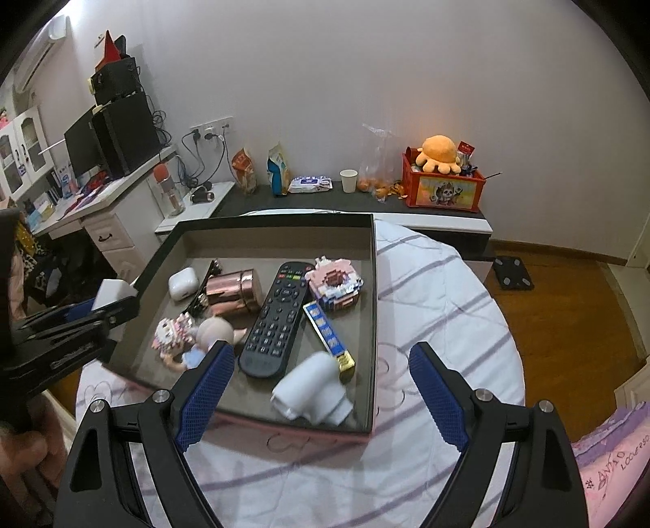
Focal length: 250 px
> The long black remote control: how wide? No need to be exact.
4cm
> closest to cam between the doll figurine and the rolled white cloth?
the rolled white cloth
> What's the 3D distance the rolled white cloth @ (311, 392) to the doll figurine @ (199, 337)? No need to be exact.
12cm
